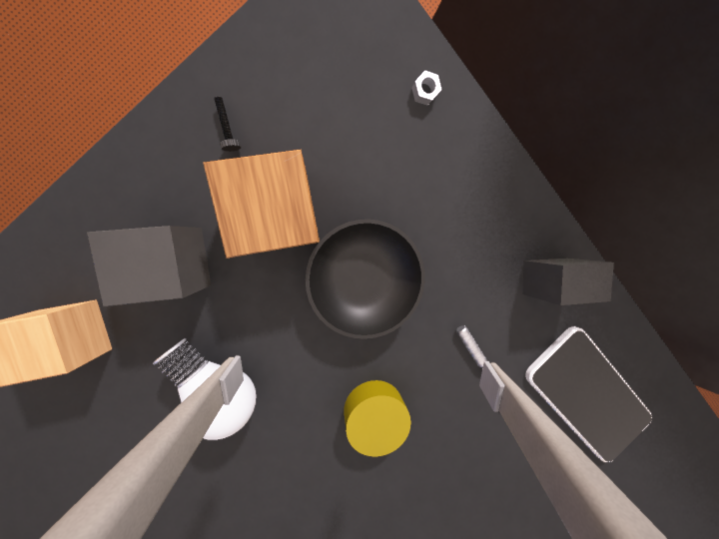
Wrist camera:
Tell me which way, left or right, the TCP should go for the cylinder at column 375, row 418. right
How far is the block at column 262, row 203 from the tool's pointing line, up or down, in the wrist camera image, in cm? up: 6.5
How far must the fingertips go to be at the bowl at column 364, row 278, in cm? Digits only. 12.5
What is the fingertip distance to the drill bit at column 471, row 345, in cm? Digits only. 17.3
